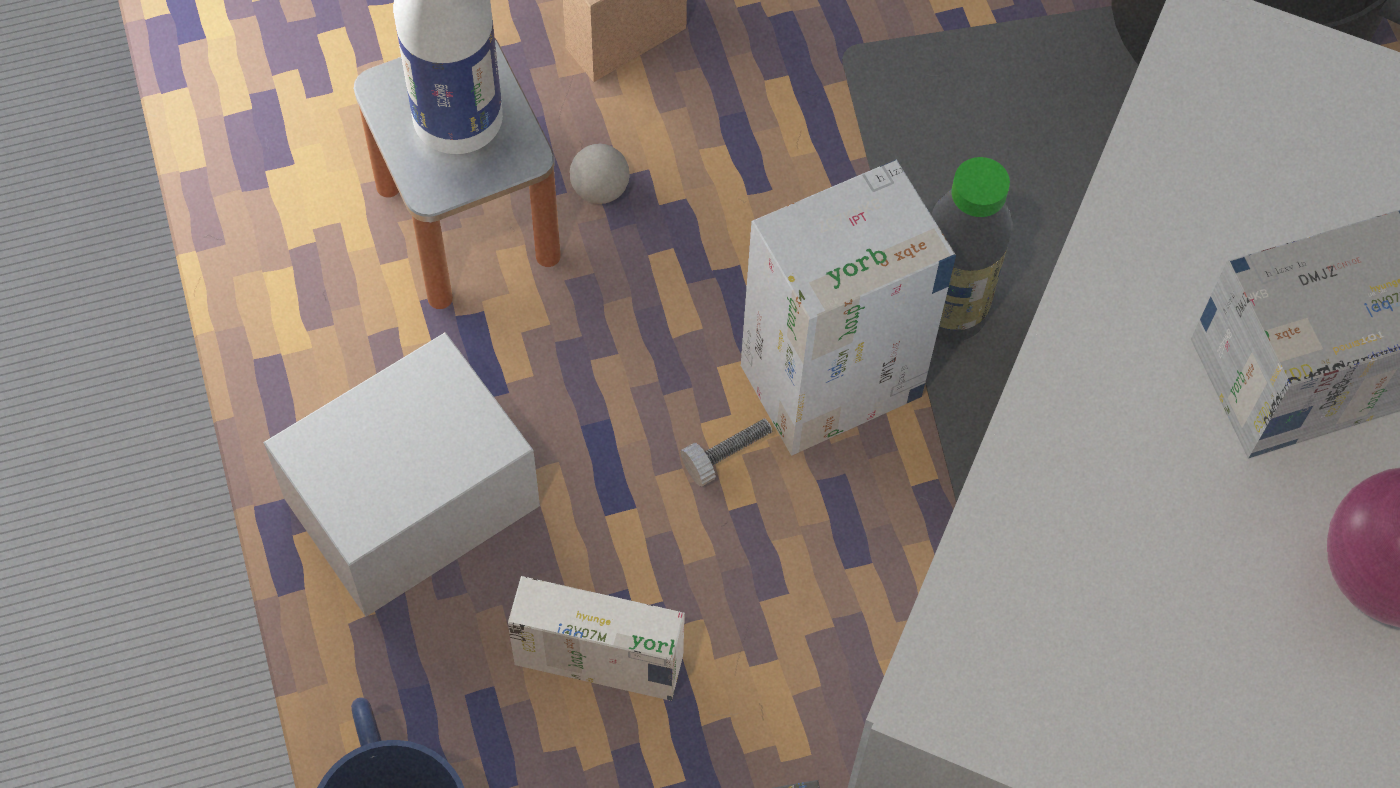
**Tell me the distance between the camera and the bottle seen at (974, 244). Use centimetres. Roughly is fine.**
126 centimetres

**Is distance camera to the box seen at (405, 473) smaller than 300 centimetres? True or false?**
true

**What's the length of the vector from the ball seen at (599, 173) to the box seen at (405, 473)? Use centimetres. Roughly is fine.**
24 centimetres

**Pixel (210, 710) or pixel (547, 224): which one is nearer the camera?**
pixel (547, 224)

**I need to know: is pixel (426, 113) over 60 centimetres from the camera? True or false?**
true

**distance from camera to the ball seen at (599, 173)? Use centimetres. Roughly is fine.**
136 centimetres

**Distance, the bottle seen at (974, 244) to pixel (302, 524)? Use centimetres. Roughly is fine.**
41 centimetres

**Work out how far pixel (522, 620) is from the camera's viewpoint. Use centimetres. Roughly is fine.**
120 centimetres

